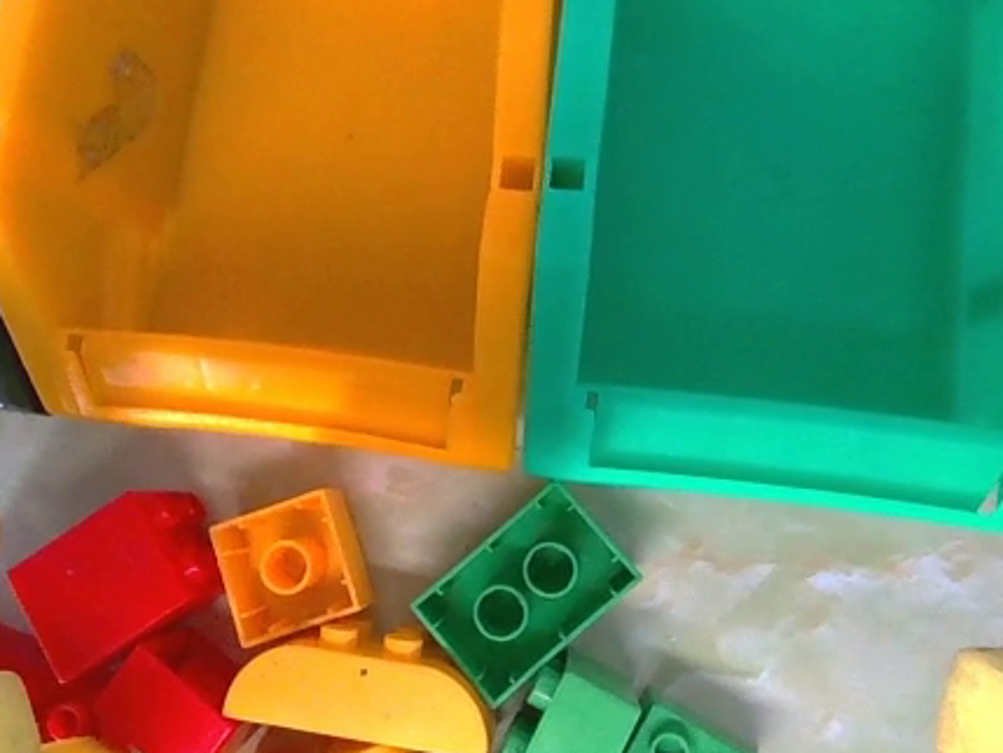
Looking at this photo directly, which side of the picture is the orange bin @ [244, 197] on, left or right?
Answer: Left.
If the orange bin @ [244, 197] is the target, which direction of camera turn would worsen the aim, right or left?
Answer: Right.
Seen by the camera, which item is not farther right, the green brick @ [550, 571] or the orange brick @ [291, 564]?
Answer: The orange brick.
